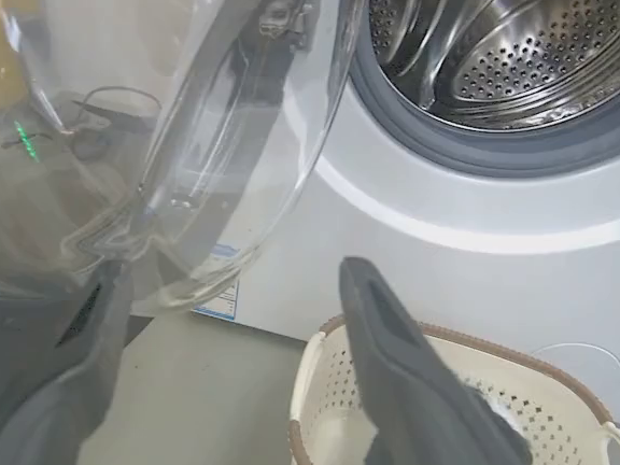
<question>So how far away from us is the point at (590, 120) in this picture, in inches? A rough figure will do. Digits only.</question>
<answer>21</answer>
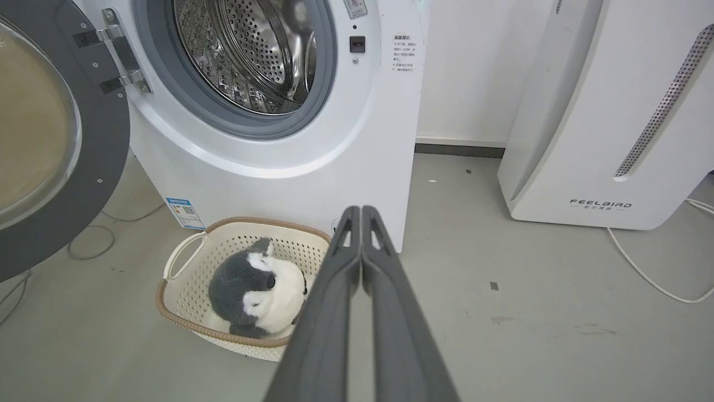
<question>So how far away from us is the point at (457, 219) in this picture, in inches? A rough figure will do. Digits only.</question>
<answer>31</answer>
